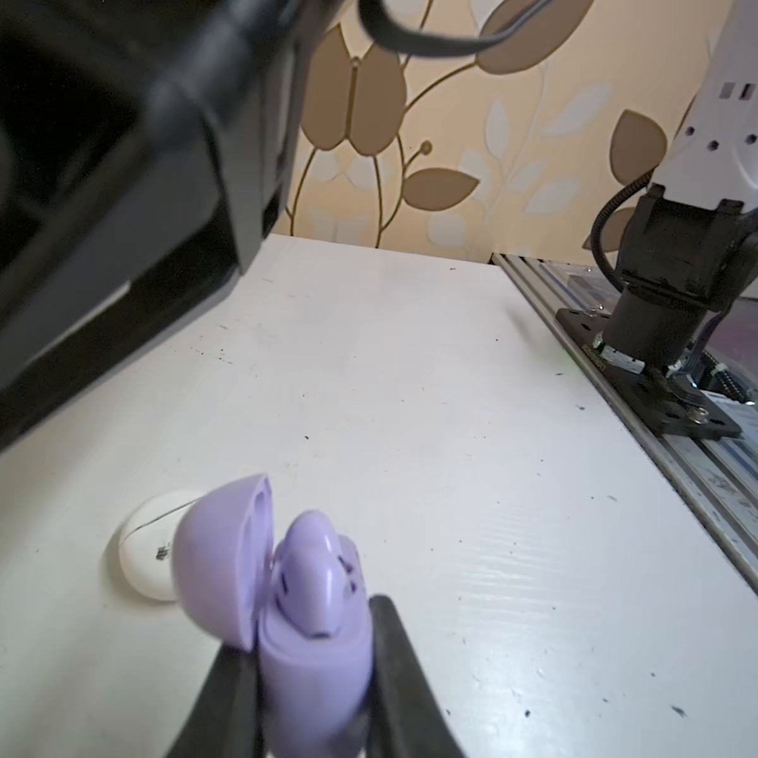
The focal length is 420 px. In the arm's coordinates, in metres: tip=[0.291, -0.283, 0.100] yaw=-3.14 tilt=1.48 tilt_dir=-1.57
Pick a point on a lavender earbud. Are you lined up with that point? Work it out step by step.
Lavender earbud: at (313, 576)
Spot straight below the gripper: (314, 622)
Gap right in the picture ≈ -0.001 m
Gap up in the picture ≈ -0.006 m (measured in the arm's xy plane; from this camera angle, the point appears above the landing spot)
Picture right, in the arm's axes = (cos(yaw), sin(yaw)) = (cos(-3.14), sin(-3.14)) = (-1.000, -0.002)
Picture up, in the arm's axes = (-sin(yaw), cos(yaw)) = (0.002, -1.000)
Move = gap right × picture right + gap up × picture up = -0.001 × (-1.000, -0.002) + (-0.006) × (0.002, -1.000) = (0.001, 0.006) m
Target = tip + move = (0.291, -0.283) + (0.001, 0.006) = (0.292, -0.277) m
Distance to move = √(0.001² + 0.006²) = 0.006 m
Lined up (within 0.02 m)? 0.006 < 0.02, so yes
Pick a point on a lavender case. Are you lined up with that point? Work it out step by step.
Lavender case: at (316, 690)
Spot straight below the gripper: (314, 622)
Gap right in the picture ≈ 0.000 m
Gap up in the picture ≈ -0.021 m
Picture right, in the arm's axes = (cos(yaw), sin(yaw)) = (cos(-3.14), sin(-3.14)) = (-1.000, -0.002)
Picture up, in the arm's axes = (-sin(yaw), cos(yaw)) = (0.002, -1.000)
Move = gap right × picture right + gap up × picture up = 0.000 × (-1.000, -0.002) + (-0.021) × (0.002, -1.000) = (0.000, 0.021) m
Target = tip + move = (0.291, -0.283) + (0.000, 0.021) = (0.291, -0.262) m
Distance to move = √(0.000² + 0.021²) = 0.021 m
Lined up (within 0.02 m)? 0.021 ≥ 0.02, so no
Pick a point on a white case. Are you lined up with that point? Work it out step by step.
White case: at (146, 551)
Spot straight below the gripper: (314, 622)
Gap right in the picture ≈ -0.068 m
Gap up in the picture ≈ 0.065 m
Picture right, in the arm's axes = (cos(yaw), sin(yaw)) = (cos(-3.14), sin(-3.14)) = (-1.000, -0.002)
Picture up, in the arm's axes = (-sin(yaw), cos(yaw)) = (0.002, -1.000)
Move = gap right × picture right + gap up × picture up = -0.068 × (-1.000, -0.002) + 0.065 × (0.002, -1.000) = (0.068, -0.065) m
Target = tip + move = (0.291, -0.283) + (0.068, -0.065) = (0.359, -0.348) m
Distance to move = √(0.068² + (-0.065)²) = 0.094 m
Lined up (within 0.02 m)? 0.094 ≥ 0.02, so no
